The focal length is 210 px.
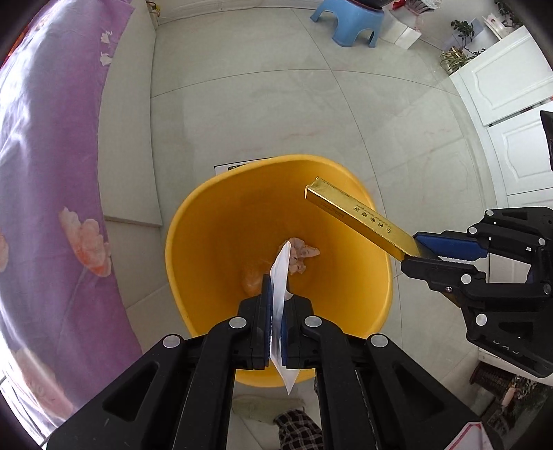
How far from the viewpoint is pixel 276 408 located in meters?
0.492

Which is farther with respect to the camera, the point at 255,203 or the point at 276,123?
the point at 276,123

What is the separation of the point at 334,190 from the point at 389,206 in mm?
581

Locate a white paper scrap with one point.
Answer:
(280, 277)

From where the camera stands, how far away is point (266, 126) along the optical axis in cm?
57.4

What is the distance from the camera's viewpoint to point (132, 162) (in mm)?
386

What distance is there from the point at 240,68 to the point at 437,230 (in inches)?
37.25

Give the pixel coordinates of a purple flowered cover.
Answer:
(52,172)

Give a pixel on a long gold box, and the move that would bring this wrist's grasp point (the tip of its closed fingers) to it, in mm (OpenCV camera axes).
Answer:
(352, 211), offset (53, -46, 8)

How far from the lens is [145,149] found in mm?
468

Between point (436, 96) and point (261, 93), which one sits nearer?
point (261, 93)

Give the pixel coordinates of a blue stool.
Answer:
[349, 20]

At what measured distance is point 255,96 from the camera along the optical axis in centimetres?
57.3

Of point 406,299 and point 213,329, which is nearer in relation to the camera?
point 213,329

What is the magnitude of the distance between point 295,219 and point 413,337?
73.0 cm

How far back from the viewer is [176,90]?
53.5 centimetres

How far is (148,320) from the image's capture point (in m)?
0.314

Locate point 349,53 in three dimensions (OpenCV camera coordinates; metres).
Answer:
(0.320, -0.751, 0.646)

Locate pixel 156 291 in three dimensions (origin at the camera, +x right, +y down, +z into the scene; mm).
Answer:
(-259, 139, 393)

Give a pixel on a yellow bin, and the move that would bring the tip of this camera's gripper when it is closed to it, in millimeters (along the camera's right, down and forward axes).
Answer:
[207,221], offset (-77, -41, 102)

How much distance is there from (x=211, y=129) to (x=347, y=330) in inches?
23.15

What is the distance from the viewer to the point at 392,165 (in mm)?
635
